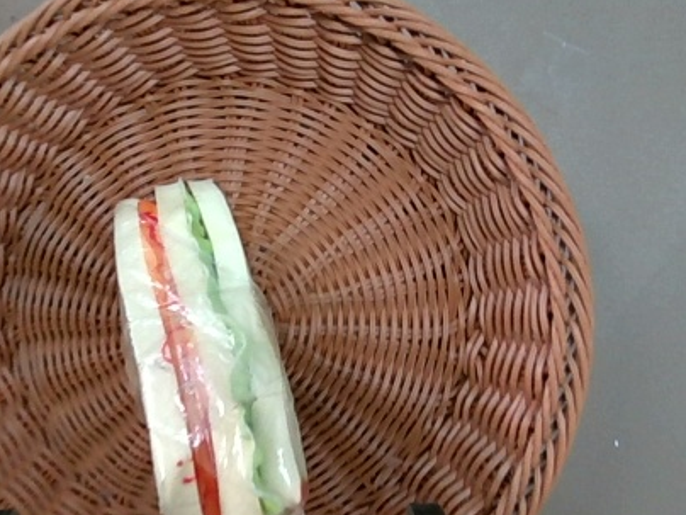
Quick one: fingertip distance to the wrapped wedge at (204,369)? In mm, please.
66 millimeters
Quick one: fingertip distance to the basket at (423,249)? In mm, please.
173 millimeters
